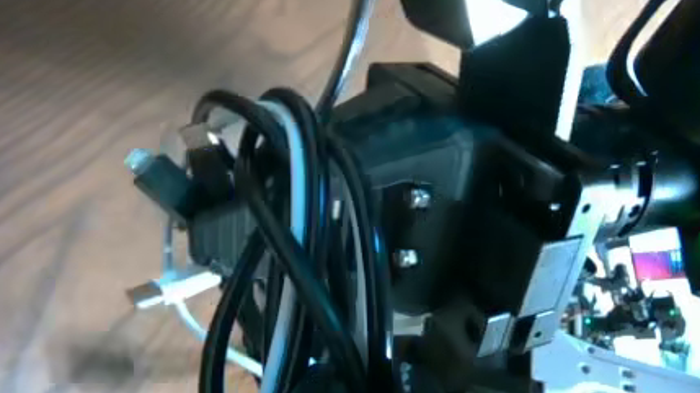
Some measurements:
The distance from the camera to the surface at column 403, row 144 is 15 cm.
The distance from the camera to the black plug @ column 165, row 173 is 14 cm.
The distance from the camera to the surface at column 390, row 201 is 15 cm.
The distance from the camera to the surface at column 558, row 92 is 15 cm.
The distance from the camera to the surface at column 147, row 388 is 30 cm.
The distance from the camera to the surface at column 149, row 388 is 30 cm.
